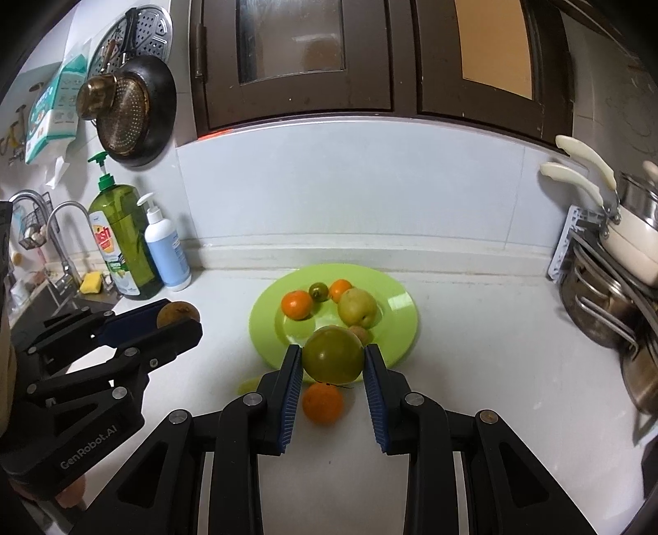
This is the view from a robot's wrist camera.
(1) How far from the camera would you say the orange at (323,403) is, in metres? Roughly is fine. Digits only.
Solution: 0.21
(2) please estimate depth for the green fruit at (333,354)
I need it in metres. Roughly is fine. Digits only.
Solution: 0.11
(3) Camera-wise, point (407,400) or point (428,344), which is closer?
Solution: point (407,400)
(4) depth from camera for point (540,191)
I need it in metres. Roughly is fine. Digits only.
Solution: 0.32
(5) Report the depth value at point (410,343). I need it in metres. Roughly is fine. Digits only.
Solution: 0.28
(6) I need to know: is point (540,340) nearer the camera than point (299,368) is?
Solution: No.
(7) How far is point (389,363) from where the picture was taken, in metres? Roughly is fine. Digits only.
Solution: 0.26
